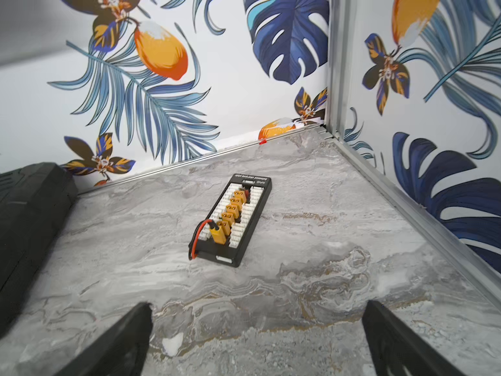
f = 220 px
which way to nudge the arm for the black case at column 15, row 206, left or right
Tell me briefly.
The answer is left.
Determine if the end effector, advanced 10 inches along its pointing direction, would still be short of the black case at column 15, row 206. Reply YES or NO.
NO
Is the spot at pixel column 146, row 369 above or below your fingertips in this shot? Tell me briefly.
In the shot, the spot at pixel column 146, row 369 is below the fingertips.
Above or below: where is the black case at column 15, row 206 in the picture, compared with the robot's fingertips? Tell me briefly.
In the picture, the black case at column 15, row 206 is above the robot's fingertips.
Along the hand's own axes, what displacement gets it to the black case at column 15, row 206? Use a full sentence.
Move 14.1 inches to the left, 2.8 inches down and 8.2 inches forward.
